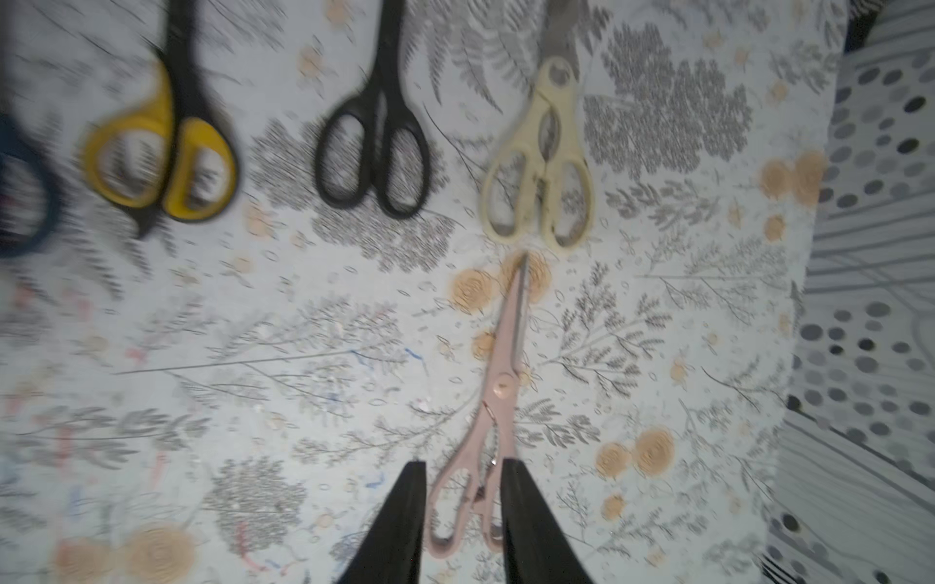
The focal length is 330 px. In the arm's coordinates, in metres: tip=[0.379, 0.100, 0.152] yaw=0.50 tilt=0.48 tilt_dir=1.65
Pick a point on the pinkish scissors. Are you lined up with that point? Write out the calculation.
Pinkish scissors: at (501, 382)
Spot straight below the gripper: (424, 363)
Error right in the picture ≈ 0.055 m
Error up in the picture ≈ -0.013 m
Picture right, in the arm's axes = (cos(yaw), sin(yaw)) = (cos(0.50), sin(0.50)) = (0.878, 0.479)
Picture up, in the arm's axes = (-sin(yaw), cos(yaw)) = (-0.479, 0.878)
Move = error right × picture right + error up × picture up = 0.055 × (0.878, 0.479) + (-0.013) × (-0.479, 0.878) = (0.055, 0.015) m
New position = tip + move = (0.379, 0.100) + (0.055, 0.015) = (0.434, 0.115) m
Distance to move = √(0.055² + 0.015²) = 0.057 m
Lined up (within 0.02 m)? 0.057 ≥ 0.02, so no
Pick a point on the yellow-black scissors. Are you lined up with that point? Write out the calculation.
Yellow-black scissors: at (173, 116)
Spot straight below the gripper: (424, 363)
Error right in the picture ≈ -0.140 m
Error up in the picture ≈ 0.137 m
Picture right, in the arm's axes = (cos(yaw), sin(yaw)) = (cos(0.50), sin(0.50)) = (0.878, 0.479)
Picture up, in the arm's axes = (-sin(yaw), cos(yaw)) = (-0.479, 0.878)
Move = error right × picture right + error up × picture up = -0.140 × (0.878, 0.479) + 0.137 × (-0.479, 0.878) = (-0.189, 0.053) m
New position = tip + move = (0.379, 0.100) + (-0.189, 0.053) = (0.190, 0.153) m
Distance to move = √((-0.189)² + 0.053²) = 0.196 m
Lined up (within 0.02 m)? 0.196 ≥ 0.02, so no
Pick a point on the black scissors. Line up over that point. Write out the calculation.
Black scissors: at (362, 106)
Spot straight below the gripper: (424, 363)
Error right in the picture ≈ -0.040 m
Error up in the picture ≈ 0.154 m
Picture right, in the arm's axes = (cos(yaw), sin(yaw)) = (cos(0.50), sin(0.50)) = (0.878, 0.479)
Picture up, in the arm's axes = (-sin(yaw), cos(yaw)) = (-0.479, 0.878)
Move = error right × picture right + error up × picture up = -0.040 × (0.878, 0.479) + 0.154 × (-0.479, 0.878) = (-0.109, 0.116) m
New position = tip + move = (0.379, 0.100) + (-0.109, 0.116) = (0.270, 0.216) m
Distance to move = √((-0.109)² + 0.116²) = 0.159 m
Lined up before the move (within 0.02 m)? 0.159 ≥ 0.02, so no
